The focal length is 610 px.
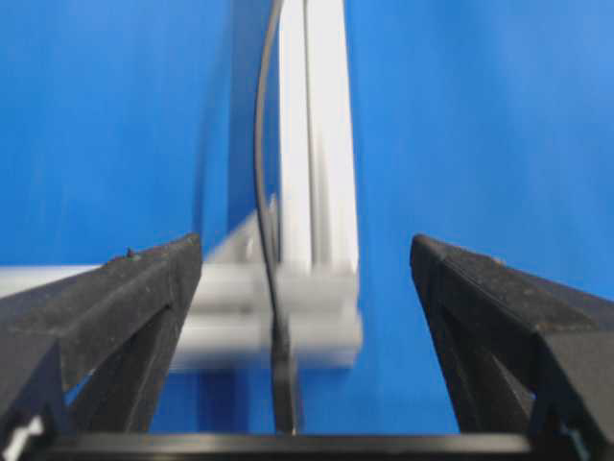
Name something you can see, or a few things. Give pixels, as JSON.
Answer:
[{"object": "wire", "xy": [259, 144]}]

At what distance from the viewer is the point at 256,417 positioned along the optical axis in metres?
0.228

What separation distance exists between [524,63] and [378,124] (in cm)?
8.8

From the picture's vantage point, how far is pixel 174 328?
0.137m

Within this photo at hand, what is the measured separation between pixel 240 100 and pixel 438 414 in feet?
0.536

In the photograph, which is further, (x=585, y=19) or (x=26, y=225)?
(x=585, y=19)

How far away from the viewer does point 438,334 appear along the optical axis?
0.444ft

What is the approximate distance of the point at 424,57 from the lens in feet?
1.013

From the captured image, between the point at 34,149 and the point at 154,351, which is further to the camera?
the point at 34,149

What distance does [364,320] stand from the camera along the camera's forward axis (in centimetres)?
24.7

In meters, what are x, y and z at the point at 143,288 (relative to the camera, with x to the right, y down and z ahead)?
(-0.028, 0.011, 0.112)

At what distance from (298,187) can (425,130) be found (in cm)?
7.7

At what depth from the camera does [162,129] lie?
278 mm

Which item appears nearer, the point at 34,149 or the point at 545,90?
the point at 34,149

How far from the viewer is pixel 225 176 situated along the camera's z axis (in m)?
0.270

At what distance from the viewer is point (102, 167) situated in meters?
0.268

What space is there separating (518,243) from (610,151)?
0.244 ft

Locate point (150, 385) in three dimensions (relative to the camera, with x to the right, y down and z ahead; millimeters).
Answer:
(-29, 32, 123)
